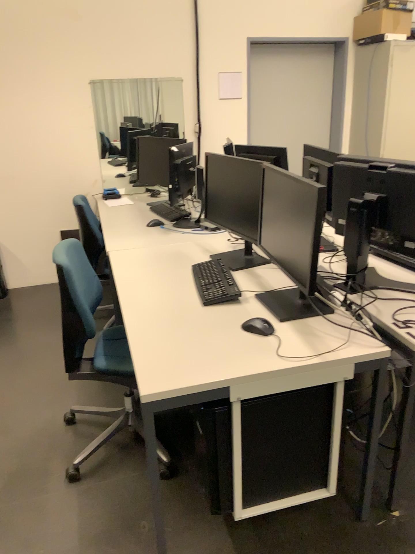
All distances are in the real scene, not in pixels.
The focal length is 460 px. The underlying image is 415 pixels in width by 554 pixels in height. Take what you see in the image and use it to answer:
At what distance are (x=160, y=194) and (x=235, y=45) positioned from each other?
1.44 meters

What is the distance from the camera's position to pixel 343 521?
1.72 m

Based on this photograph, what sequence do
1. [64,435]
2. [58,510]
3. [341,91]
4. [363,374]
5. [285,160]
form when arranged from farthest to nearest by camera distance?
[341,91]
[285,160]
[64,435]
[58,510]
[363,374]

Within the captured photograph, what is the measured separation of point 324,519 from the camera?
5.70ft

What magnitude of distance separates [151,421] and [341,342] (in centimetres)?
66

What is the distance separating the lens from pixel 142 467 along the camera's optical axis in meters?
2.01

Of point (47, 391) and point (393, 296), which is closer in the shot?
point (393, 296)

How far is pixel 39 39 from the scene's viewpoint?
3520mm

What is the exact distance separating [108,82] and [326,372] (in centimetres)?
318

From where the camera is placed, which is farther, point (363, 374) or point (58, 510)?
point (58, 510)

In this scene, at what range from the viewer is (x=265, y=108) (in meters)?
4.35

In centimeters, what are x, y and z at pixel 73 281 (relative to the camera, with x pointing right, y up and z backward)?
(-58, -5, -202)

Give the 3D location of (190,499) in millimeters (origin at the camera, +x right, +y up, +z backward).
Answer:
(-65, -906, -1823)

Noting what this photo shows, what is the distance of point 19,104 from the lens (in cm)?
362

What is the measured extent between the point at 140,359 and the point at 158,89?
3.00 meters

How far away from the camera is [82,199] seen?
3.40 meters

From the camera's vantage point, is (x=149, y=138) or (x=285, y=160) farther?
(x=149, y=138)

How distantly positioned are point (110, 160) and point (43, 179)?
1.92 ft

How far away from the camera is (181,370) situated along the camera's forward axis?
55.0 inches

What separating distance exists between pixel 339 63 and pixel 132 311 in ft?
11.8

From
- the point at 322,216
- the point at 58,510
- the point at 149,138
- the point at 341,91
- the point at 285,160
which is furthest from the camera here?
the point at 341,91

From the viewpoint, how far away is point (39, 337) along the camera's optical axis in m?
3.17

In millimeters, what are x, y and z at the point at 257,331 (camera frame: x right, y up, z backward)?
(174, -206, -1578)
